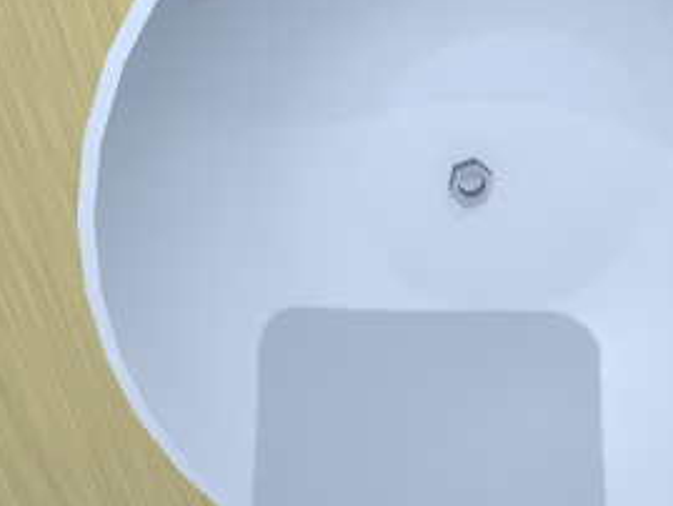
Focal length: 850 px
<question>Is the gap between the camera and the bowl located at (644, 123) smaller than 10 centimetres? (Y/N)</question>
<answer>N.</answer>
<question>Under 14 centimetres from the camera, the nut located at (471, 194)? (Y/N)</question>
<answer>N.</answer>
<question>Quick one: how much further out is the spot at (28, 442) than the spot at (379, 16)? Roughly is fine. Spell it out.</question>
<answer>Seven centimetres.</answer>
<question>Could you estimate how far the spot at (288, 121) is from the camera? Roughly is fine. Spell it out.</question>
<answer>Twenty centimetres.</answer>
<question>depth from camera for the spot at (421, 449)
Roughly is fine. Spell it out.</question>
<answer>Twenty-two centimetres.</answer>
<question>Depth of the spot at (441, 294) from the viewer? Roughly is fine. Spell it out.</question>
<answer>Twenty-three centimetres.</answer>
<question>Please give distance of the nut located at (471, 194) from the spot at (441, 294). Roughly is fine. Spell it out.</question>
<answer>Three centimetres.</answer>
